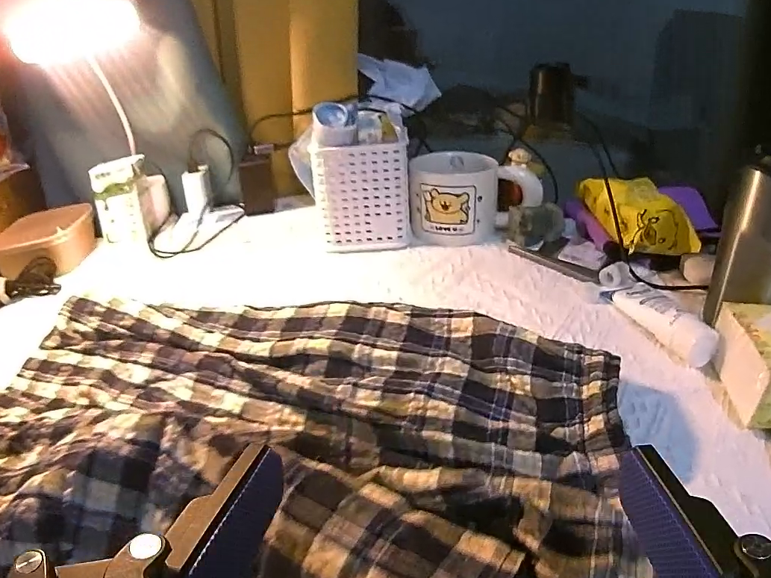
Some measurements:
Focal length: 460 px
> Edge to edge, how wide is the white basket near column 362, row 183?
Around 93 mm, I'd say.
> How far are the white basket near column 362, row 183 and the mug near column 453, row 186 from each other?
The distance is about 91 mm.
> Depth-wise, the mug near column 453, row 186 or the tissue box near column 763, row 381: which comes first?
Closer: the tissue box
